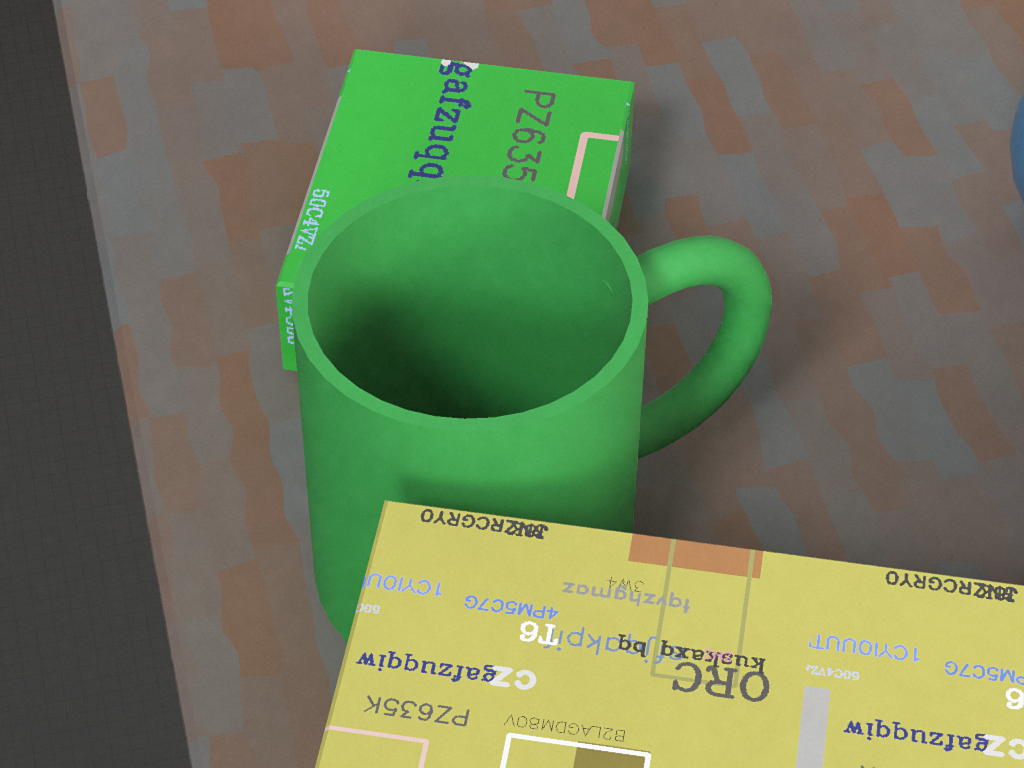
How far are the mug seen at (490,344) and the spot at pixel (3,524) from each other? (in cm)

About 121.0 cm.

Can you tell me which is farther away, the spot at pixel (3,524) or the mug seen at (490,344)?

The spot at pixel (3,524) lies farther out.

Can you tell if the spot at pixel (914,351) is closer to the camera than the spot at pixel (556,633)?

no

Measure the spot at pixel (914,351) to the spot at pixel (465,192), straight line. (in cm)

13.3 cm

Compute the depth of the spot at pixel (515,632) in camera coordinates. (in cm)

The depth is 43.4 cm.

